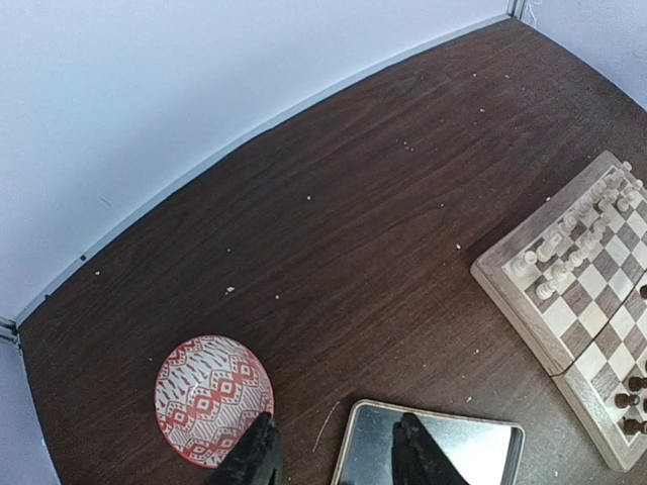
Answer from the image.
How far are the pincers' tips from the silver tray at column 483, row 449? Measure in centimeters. 25.8 cm
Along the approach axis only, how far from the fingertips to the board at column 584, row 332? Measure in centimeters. 15.2 cm
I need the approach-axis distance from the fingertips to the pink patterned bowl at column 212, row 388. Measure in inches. 6.3 in
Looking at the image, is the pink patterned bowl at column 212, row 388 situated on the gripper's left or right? left
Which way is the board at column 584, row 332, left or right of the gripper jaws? right
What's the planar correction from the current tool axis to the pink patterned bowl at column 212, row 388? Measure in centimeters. left by 12.2 cm / down by 16.5 cm
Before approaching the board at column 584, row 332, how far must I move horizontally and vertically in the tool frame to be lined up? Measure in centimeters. right by 24.8 cm / down by 9.7 cm
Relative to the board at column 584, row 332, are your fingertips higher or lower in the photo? lower
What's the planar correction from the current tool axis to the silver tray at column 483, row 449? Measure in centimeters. right by 14.0 cm / down by 19.1 cm
